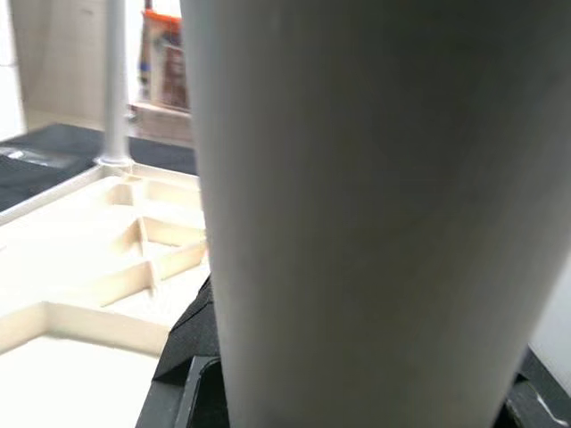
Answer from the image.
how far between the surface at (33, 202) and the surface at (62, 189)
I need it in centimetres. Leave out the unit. 4.4
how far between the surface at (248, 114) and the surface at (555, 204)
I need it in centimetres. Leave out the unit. 4.7
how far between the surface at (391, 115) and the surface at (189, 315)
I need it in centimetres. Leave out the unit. 6.4
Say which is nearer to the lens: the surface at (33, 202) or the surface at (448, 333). surface at (448, 333)
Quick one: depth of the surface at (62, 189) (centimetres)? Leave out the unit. 40.6
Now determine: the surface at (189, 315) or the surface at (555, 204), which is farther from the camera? surface at (189, 315)
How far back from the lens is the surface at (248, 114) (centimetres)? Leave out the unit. 5.2
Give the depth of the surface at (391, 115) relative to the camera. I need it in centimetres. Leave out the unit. 4.8
